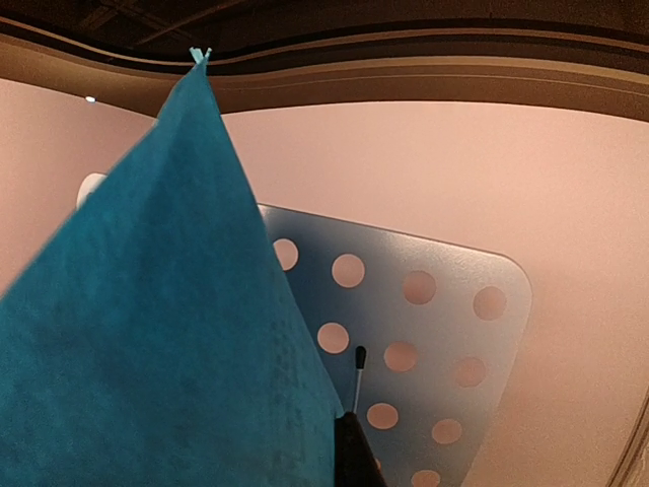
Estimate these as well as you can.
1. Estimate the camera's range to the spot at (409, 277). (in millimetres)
Close to 193 millimeters.
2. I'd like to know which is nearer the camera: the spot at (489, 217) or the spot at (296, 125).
The spot at (489, 217), I think.
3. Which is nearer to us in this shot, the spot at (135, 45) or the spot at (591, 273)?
The spot at (591, 273), it seems.
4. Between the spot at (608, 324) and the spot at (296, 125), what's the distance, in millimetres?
Best guess: 713 millimeters.
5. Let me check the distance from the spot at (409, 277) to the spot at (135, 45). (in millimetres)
Close to 3396 millimeters.
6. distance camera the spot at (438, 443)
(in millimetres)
Around 188 millimeters.
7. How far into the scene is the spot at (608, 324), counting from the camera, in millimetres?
That's 437 millimeters.
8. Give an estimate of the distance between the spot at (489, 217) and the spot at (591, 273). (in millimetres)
Looks like 207 millimeters.
